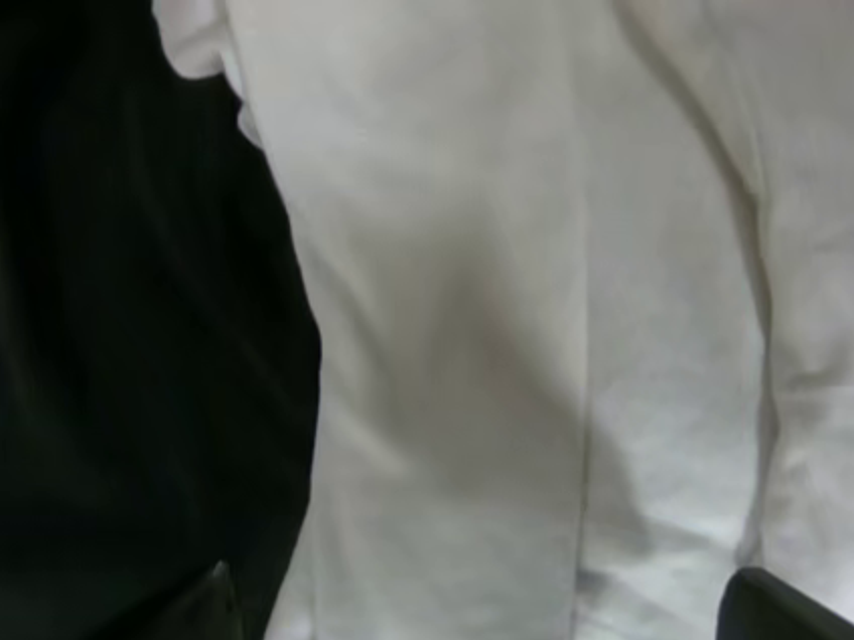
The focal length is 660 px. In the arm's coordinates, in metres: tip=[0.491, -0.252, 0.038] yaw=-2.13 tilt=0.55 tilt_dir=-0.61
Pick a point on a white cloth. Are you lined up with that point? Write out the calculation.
White cloth: at (520, 143)
Spot straight below the gripper: (471, 553)
Gap right in the picture ~ 0.009 m
Gap up in the picture ~ 0.085 m
Picture right, in the arm's axes = (cos(yaw), sin(yaw)) = (cos(-2.13), sin(-2.13)) = (-0.531, -0.848)
Picture up, in the arm's axes = (-sin(yaw), cos(yaw)) = (0.848, -0.531)
Move = gap right * picture right + gap up * picture up = 0.009 * (-0.531, -0.848) + 0.085 * (0.848, -0.531) = (0.067, -0.053) m
Goal = tip + move = (0.491, -0.252) + (0.067, -0.053) = (0.558, -0.305) m
Length of the move = sqrt(0.067**2 + (-0.053)**2) = 0.085 m
Lined up (within 0.02 m)? 0.085 >= 0.02, so no
